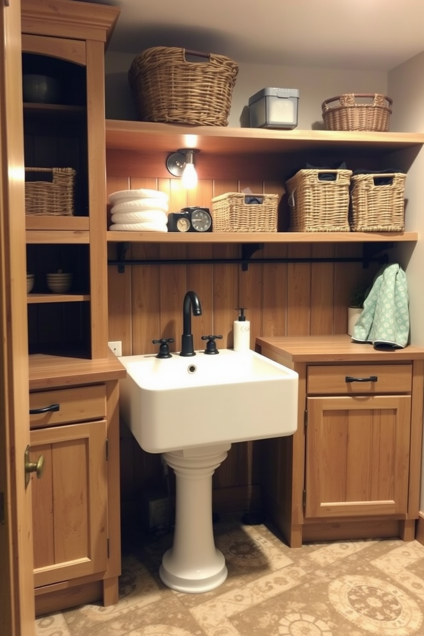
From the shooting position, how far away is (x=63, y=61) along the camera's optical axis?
213 cm

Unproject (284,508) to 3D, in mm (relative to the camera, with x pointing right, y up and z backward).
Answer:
(318, -832, -2441)

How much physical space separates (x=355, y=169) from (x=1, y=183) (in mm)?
2184

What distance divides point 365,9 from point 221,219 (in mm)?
929

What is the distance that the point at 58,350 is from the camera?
2.25 meters

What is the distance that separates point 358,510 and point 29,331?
158cm

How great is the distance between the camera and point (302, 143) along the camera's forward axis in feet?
7.76

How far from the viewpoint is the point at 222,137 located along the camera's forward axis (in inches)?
87.1

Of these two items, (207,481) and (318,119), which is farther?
(318,119)

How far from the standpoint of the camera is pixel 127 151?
2.39 metres

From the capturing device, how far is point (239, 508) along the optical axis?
2.74 meters

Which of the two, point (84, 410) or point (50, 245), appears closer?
point (84, 410)

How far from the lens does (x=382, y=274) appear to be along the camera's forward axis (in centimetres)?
252

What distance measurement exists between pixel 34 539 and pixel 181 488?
1.85ft

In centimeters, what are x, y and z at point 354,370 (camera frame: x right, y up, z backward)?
(59, -22, -231)

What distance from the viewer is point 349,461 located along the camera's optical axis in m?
2.34

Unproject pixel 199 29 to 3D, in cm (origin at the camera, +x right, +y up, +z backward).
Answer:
(-5, 113, -219)

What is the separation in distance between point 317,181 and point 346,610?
5.38 ft

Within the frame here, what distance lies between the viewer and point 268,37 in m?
2.26

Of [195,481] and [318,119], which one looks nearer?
[195,481]

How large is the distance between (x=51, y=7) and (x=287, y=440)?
186 centimetres
